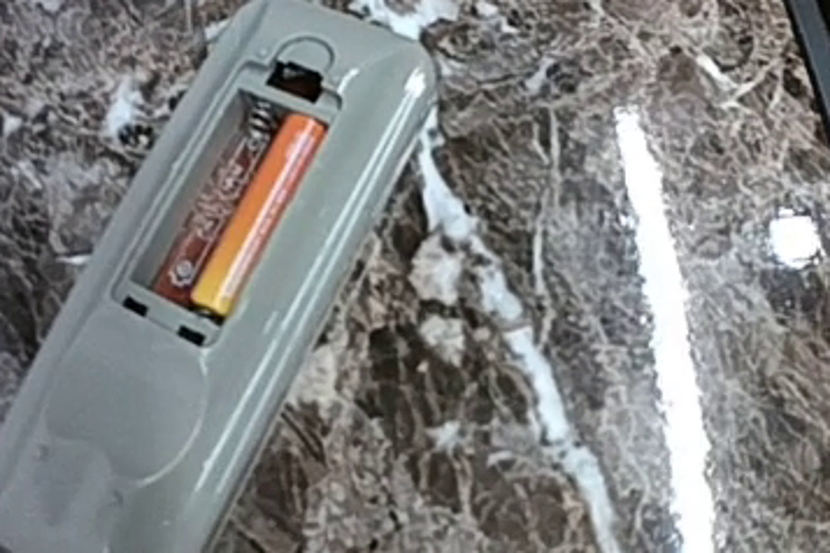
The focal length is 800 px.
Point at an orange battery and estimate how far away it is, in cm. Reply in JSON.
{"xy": [275, 182], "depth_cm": 15.2}
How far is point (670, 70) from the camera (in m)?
0.178
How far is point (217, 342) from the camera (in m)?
0.143
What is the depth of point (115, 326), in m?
0.144
